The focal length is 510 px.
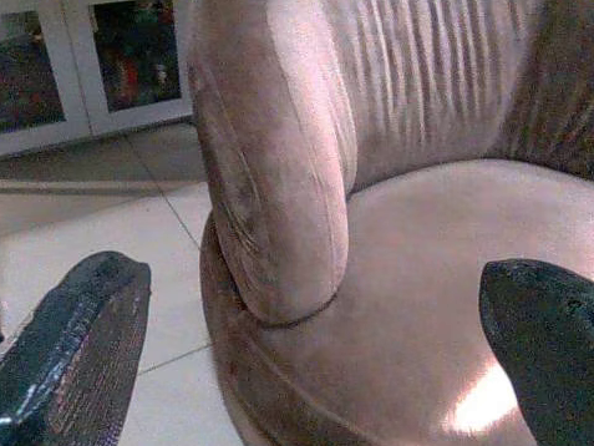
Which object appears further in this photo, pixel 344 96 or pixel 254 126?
pixel 344 96

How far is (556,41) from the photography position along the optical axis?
2.755 feet

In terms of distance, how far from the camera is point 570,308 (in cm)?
7.7

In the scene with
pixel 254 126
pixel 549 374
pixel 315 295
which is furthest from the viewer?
pixel 315 295

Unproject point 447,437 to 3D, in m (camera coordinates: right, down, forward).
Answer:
(0.146, 0.210, 0.493)

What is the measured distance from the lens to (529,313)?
0.285 ft

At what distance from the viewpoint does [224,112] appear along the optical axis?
19.48 inches

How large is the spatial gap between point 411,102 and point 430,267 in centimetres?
28.2

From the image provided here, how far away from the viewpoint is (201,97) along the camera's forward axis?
1.689 feet

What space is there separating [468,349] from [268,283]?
0.742ft

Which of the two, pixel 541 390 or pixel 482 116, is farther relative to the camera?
pixel 482 116

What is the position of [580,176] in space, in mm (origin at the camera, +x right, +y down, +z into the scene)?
(493, -81, 905)

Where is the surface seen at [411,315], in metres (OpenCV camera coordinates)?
(0.131, 0.108, 0.587)

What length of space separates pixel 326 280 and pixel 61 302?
1.615ft

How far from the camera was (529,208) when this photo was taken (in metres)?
0.768

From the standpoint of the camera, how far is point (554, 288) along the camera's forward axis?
0.268ft

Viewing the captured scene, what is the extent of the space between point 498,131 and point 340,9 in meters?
0.380

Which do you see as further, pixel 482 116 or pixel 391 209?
pixel 482 116

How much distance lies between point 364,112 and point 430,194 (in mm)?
169

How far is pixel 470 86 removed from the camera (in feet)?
2.751

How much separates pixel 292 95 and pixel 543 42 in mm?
547

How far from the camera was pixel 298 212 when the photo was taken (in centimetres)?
49.9

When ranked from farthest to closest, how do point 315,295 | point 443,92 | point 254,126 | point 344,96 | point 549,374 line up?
1. point 443,92
2. point 344,96
3. point 315,295
4. point 254,126
5. point 549,374
